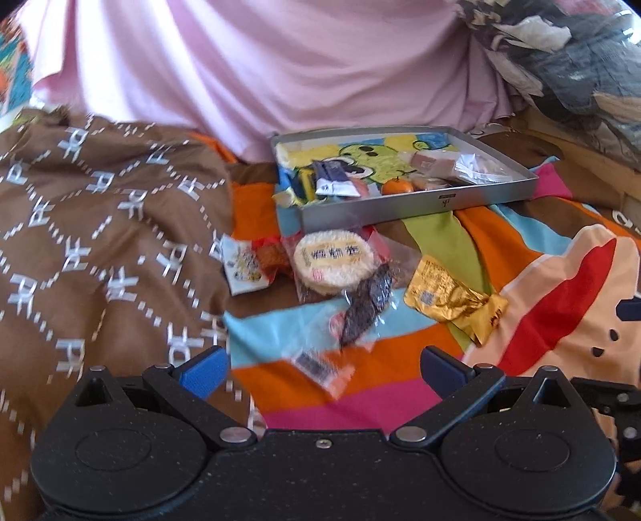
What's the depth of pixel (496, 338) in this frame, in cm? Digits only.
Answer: 24.7
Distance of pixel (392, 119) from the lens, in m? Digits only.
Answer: 0.493
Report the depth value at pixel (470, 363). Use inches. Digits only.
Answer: 9.1
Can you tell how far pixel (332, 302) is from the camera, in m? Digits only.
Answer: 0.246
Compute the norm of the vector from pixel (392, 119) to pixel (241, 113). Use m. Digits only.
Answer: 0.270
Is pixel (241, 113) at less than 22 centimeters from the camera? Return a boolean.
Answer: False
